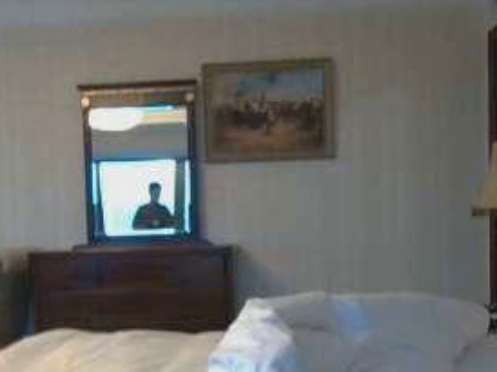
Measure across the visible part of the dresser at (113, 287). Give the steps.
Real span ≈ 111.5 cm
Edges: (33, 287), (231, 287)
Span in pixels = 231 - 33 = 198 px
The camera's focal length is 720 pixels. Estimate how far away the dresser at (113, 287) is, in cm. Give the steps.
Depth = focal length × real span / span in pixels = 720 × 111.5 / 198 = 405.5 cm
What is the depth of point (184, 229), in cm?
442.0
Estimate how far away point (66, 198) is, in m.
4.472
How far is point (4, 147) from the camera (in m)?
4.475
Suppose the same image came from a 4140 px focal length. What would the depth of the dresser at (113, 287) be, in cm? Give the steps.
Depth = focal length × real span / span in pixels = 4140 × 111.5 / 198 = 2331.4 cm
